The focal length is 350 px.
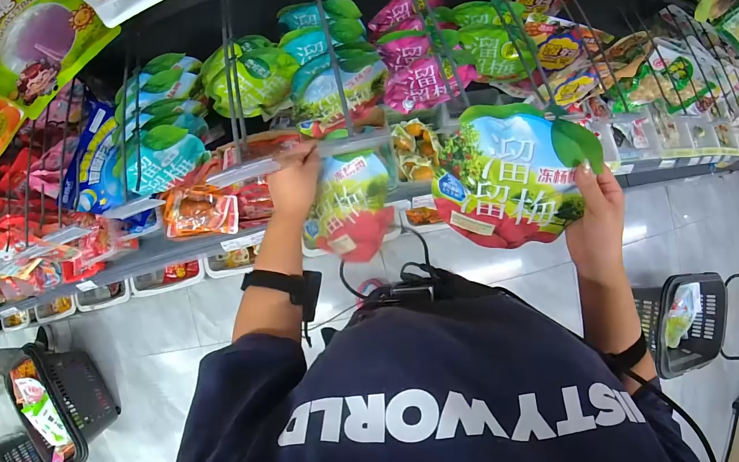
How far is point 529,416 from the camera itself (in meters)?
0.17

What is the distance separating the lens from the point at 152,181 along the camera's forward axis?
19.32 inches

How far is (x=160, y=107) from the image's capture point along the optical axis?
0.46 meters

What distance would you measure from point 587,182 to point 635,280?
5.998 ft

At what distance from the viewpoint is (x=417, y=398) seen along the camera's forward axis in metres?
0.19

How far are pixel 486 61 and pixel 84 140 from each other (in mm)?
685

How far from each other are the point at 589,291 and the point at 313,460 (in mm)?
297

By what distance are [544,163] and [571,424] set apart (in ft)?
0.71

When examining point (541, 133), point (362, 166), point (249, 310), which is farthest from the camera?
point (362, 166)

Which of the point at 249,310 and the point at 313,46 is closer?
the point at 249,310

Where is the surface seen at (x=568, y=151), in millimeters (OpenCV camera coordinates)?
(176, -74, 274)

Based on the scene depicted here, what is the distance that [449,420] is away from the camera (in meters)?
0.17

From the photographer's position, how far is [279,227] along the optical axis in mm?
427

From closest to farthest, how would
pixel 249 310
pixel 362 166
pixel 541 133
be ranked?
pixel 541 133
pixel 249 310
pixel 362 166

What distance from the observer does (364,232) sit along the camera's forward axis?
489mm

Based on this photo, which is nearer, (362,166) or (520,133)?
(520,133)

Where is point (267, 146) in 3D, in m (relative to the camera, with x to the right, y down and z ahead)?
(-0.221, -0.187, 0.735)

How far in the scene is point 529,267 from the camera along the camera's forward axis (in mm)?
1606

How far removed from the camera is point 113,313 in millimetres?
1386

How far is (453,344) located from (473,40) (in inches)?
19.25

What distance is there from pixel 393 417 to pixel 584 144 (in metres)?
0.27

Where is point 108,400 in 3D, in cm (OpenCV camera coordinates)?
(-130.5, 80.8, 125.0)

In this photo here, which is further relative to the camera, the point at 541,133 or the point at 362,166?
the point at 362,166
